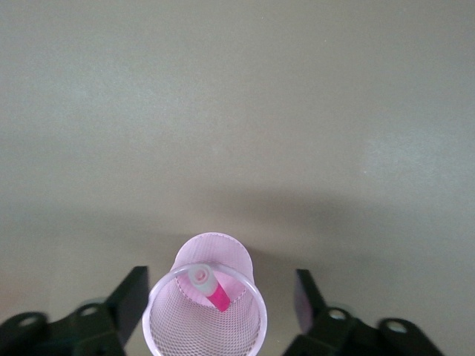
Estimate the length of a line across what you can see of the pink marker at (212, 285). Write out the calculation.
True span: about 1.4 cm
Endpoints: (202, 293), (218, 282)
Span in the image = sqrt((218 - 202)^2 + (293 - 282)^2) = 19 px
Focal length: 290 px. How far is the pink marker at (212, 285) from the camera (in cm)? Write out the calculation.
Distance = focal length * true span / span in the image = 290 * 1.4 / 19 = 21.4 cm
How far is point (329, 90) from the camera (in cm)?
28.7
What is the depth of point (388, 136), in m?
0.292
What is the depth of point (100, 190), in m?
0.291
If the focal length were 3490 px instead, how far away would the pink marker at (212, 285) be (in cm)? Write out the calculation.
Distance = focal length * true span / span in the image = 3490 * 1.4 / 19 = 257.2 cm
